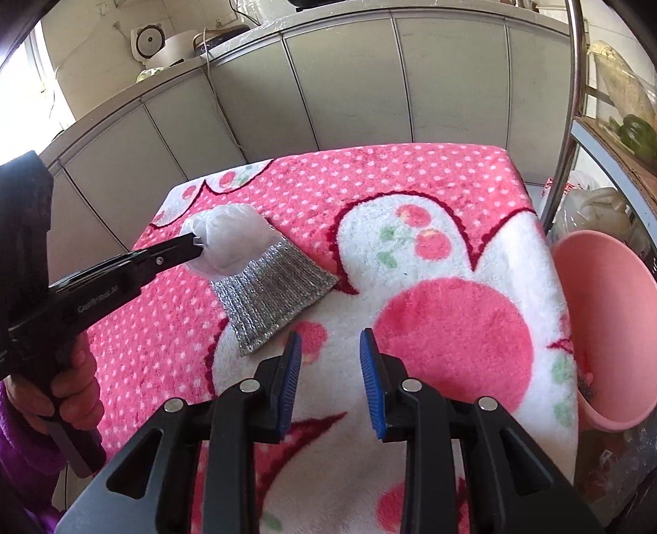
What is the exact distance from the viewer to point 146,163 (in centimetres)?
63.5

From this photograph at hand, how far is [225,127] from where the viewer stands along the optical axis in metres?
0.966

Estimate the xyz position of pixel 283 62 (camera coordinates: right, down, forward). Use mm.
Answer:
(-169, -761, 723)

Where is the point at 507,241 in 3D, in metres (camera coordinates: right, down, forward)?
(0.142, -0.021, 0.168)

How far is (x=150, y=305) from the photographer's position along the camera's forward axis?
0.233 meters

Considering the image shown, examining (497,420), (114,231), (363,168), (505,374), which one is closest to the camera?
(497,420)

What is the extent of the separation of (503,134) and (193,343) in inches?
43.79

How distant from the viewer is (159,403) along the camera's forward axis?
15.7cm

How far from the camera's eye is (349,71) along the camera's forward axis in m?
0.718

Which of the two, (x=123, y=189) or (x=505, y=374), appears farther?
(x=123, y=189)

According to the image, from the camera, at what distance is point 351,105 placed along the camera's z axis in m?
0.831

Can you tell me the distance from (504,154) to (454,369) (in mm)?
247

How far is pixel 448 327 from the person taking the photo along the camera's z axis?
0.484ft

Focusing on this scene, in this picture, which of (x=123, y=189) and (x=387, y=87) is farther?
(x=387, y=87)

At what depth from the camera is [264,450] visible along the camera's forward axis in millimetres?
125

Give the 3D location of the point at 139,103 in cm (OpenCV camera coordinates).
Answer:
(-61.8, -53.8, 53.8)

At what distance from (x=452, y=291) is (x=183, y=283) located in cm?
25.0

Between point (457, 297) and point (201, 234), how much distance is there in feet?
0.599

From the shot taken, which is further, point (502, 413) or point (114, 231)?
point (114, 231)

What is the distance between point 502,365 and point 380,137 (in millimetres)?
982

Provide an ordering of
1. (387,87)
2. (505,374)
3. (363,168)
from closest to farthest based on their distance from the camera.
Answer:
1. (505,374)
2. (363,168)
3. (387,87)

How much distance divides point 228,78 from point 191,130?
0.274 meters

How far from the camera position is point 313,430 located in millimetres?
129
